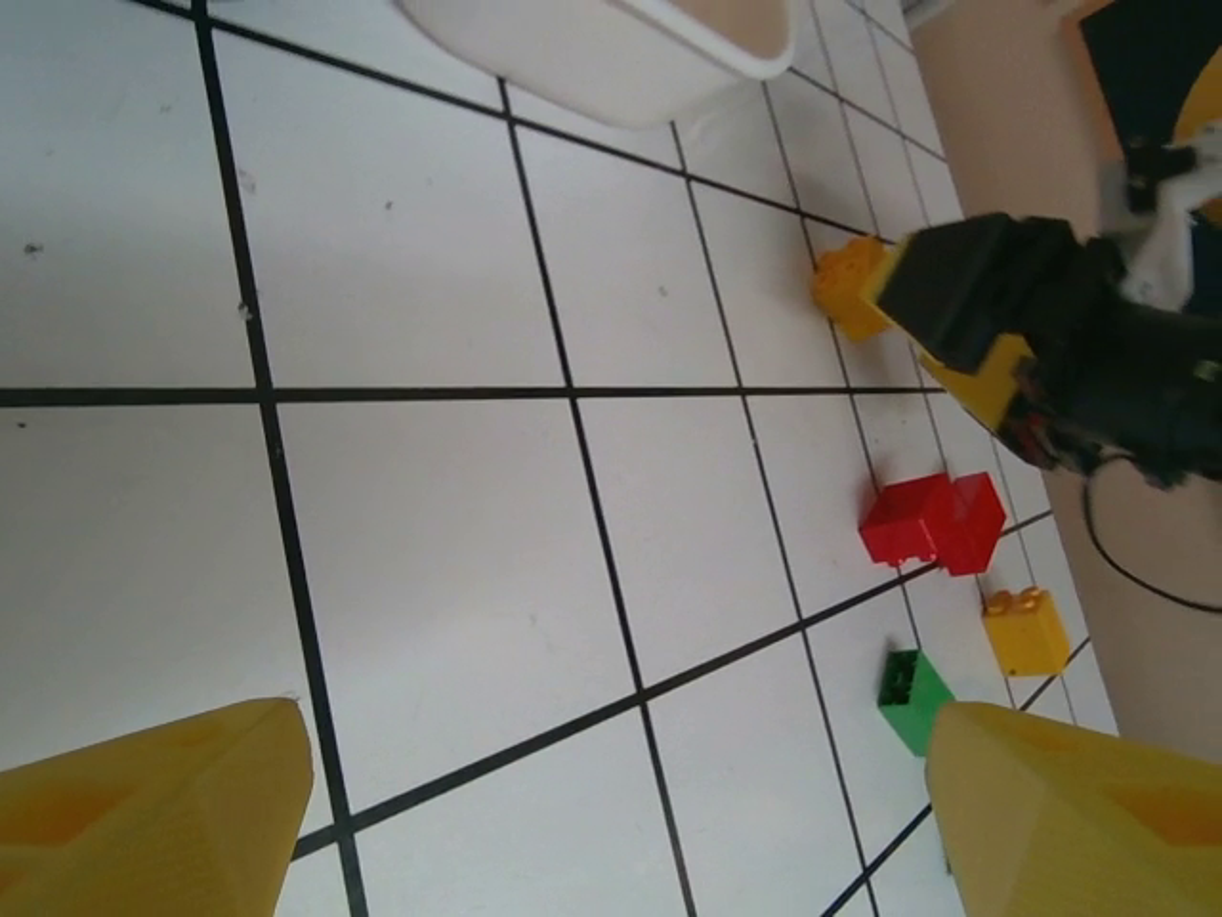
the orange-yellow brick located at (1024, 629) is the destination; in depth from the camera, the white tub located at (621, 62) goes farther
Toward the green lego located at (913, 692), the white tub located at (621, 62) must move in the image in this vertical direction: down.
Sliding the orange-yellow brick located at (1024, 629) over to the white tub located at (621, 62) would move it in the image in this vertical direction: up.
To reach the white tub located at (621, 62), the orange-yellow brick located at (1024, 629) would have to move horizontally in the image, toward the left.
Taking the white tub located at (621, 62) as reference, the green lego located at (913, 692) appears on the right side in the photo.
